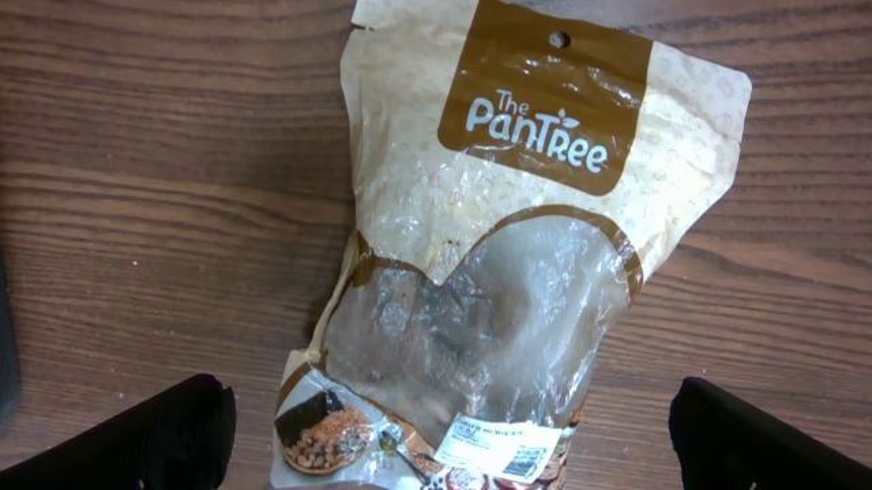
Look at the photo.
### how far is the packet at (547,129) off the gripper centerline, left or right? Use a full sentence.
The arm's lateral step to align the jaws with the packet at (547,129) is 1.6 inches right.

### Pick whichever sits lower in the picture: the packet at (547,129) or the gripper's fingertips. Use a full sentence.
The gripper's fingertips are lower in the picture.

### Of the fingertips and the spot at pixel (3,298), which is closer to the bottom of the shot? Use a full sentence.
The fingertips are closer to the bottom edge than the spot at pixel (3,298).

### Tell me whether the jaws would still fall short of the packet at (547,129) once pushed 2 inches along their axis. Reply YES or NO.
YES

